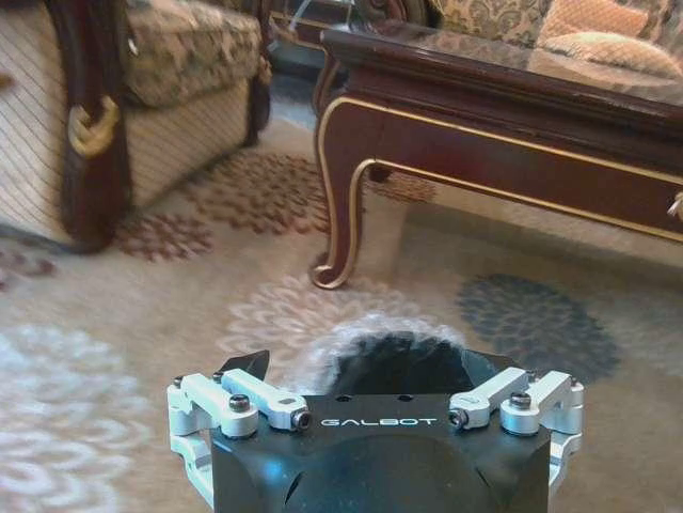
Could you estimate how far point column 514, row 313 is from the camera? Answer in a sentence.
The camera is 100.8 centimetres from point column 514, row 313.
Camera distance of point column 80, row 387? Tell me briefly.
64.2 centimetres from the camera.
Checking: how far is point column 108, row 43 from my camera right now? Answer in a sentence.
Its depth is about 75.0 centimetres.
